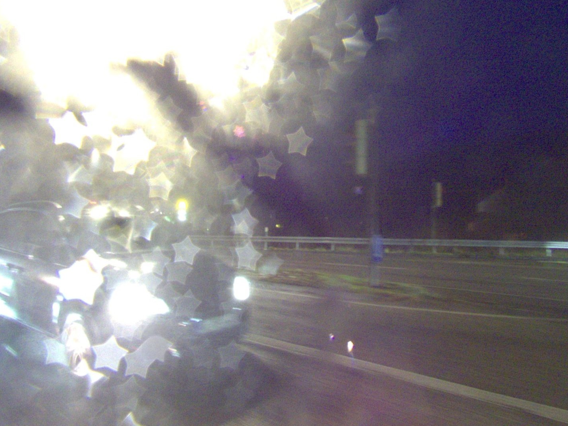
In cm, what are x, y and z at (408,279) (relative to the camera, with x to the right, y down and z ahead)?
(313, 164, 1013)

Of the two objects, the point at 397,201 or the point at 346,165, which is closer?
the point at 346,165

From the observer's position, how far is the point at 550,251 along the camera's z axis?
18.8 metres

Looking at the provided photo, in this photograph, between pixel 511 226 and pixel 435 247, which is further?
pixel 511 226

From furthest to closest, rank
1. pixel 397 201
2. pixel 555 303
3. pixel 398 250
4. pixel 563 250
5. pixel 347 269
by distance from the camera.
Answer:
pixel 397 201 → pixel 398 250 → pixel 563 250 → pixel 347 269 → pixel 555 303

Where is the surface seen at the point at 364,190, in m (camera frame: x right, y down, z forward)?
(1.65, -0.45, 8.19)

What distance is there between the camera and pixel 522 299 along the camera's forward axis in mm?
7539

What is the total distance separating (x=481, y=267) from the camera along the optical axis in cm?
1275

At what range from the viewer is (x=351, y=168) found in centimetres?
855

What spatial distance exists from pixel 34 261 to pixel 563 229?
2644 centimetres

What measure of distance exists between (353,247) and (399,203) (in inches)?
178

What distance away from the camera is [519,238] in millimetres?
23639

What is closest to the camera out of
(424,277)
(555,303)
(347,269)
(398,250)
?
(555,303)

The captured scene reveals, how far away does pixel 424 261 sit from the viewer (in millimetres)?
15919

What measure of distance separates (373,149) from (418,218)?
2044cm

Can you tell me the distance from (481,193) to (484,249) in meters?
42.0

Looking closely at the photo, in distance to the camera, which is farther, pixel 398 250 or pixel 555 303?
pixel 398 250

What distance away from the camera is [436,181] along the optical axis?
2020 centimetres

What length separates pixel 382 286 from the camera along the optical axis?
27.1 feet

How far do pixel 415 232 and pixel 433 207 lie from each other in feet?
10.4

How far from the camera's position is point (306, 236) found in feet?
85.3

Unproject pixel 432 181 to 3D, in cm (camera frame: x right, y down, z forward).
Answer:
(744, -154, 2023)

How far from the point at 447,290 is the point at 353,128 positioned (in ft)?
12.8
